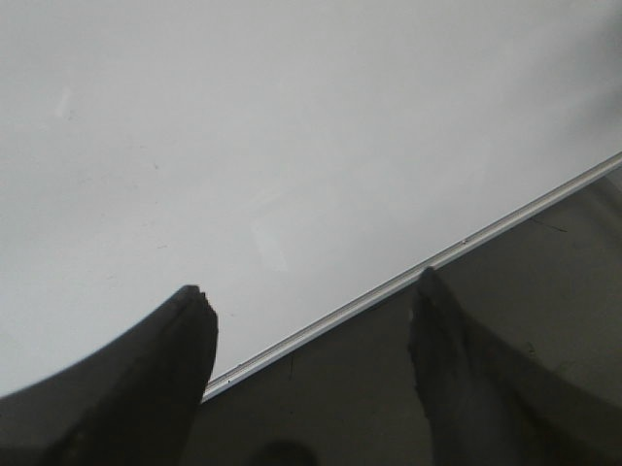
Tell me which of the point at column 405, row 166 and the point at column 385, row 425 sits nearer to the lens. the point at column 405, row 166
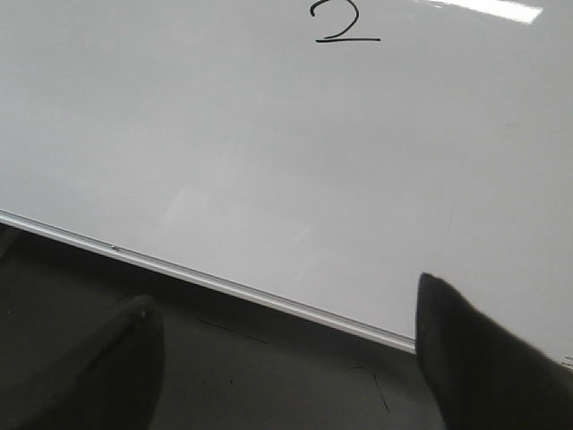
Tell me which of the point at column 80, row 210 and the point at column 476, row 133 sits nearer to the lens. the point at column 476, row 133
